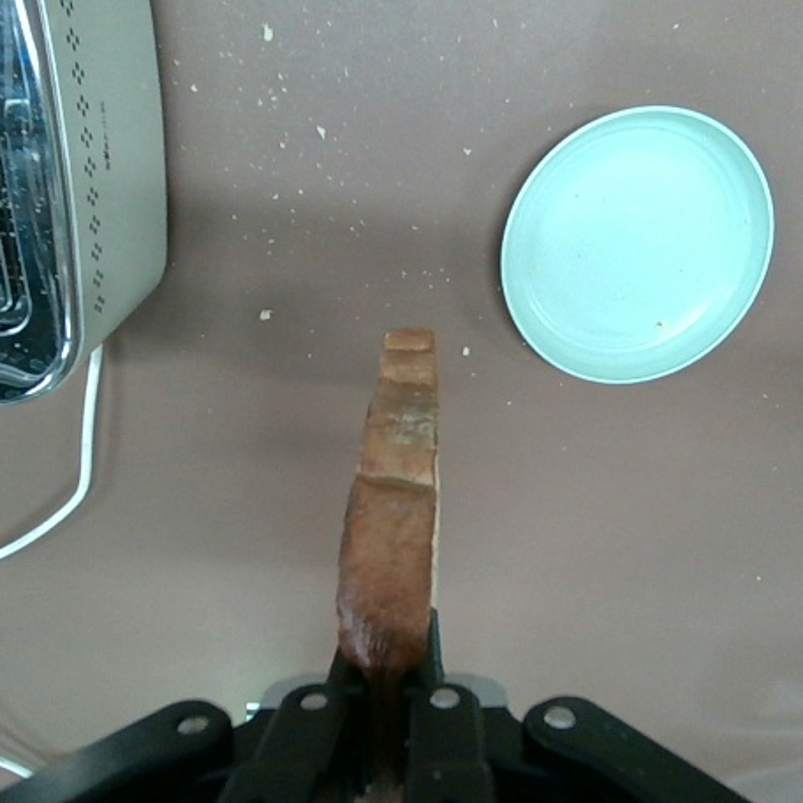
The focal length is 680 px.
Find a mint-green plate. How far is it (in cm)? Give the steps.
Position in the image: (638, 235)
Edges: (637, 108), (637, 381)
Apparent size = 381 - 108 = 273 px
True size: about 20.0 cm
Distance from the camera = focal length * true size / apparent size = 680 * 20.0 / 273 = 49.8 cm
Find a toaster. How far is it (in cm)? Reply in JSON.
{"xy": [16, 196], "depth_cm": 27.8}
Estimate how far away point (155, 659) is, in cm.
62.2
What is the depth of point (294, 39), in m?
0.425
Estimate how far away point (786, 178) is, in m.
0.496
